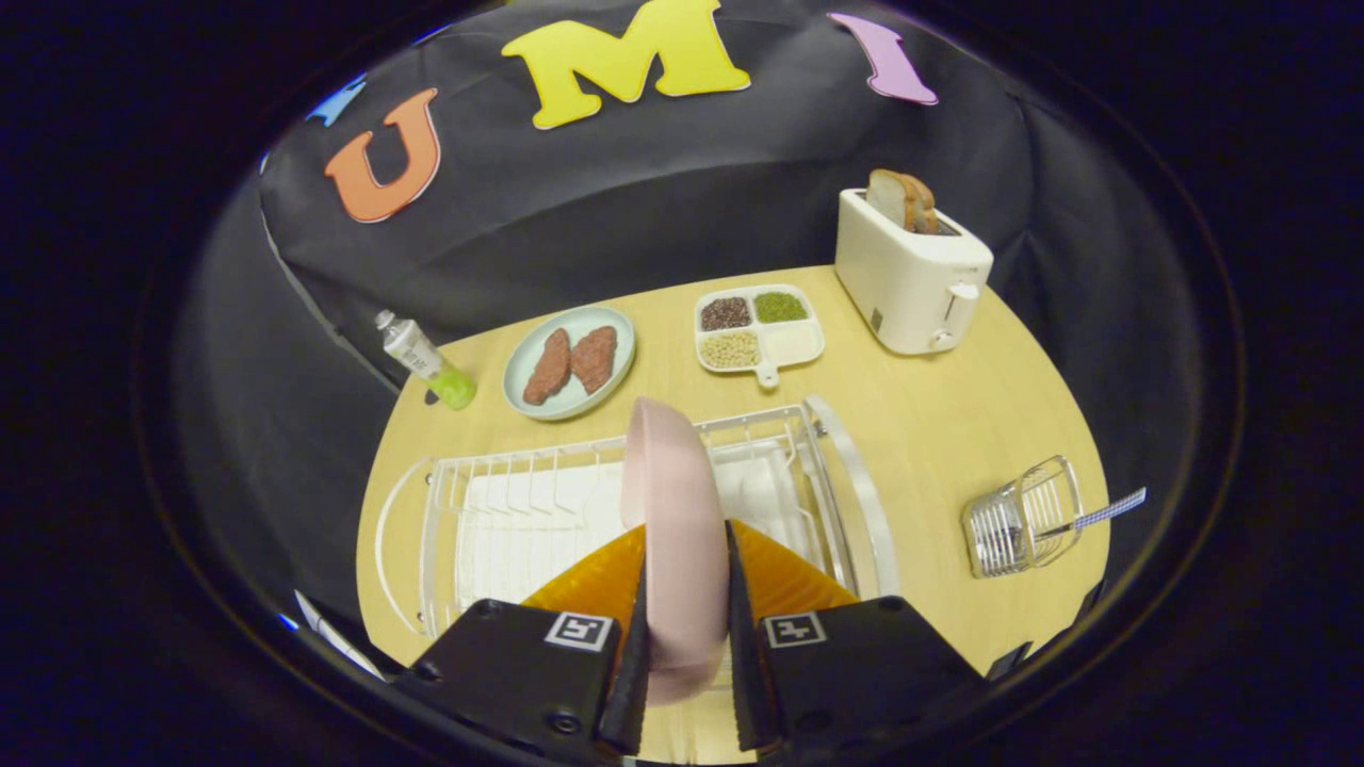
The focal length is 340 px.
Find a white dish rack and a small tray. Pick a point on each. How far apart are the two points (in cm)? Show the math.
White dish rack: pixel (523, 507), depth ≈ 33.8 cm
Small tray: pixel (789, 339), depth ≈ 41.4 cm
Gap in the image plane ≈ 38.7 cm
Depth gap = 41.4 - 33.8 = 7.6 cm
Straight-line distance = √(gap in the image plane² + depth gap²) = √(38.7² + 7.6²) = 39.4 cm
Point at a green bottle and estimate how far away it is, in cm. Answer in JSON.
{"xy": [409, 347], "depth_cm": 33.4}
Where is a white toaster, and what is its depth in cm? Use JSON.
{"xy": [911, 275], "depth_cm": 26.8}
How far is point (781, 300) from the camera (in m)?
0.458
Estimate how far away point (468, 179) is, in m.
0.350
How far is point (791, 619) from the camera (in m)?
0.063
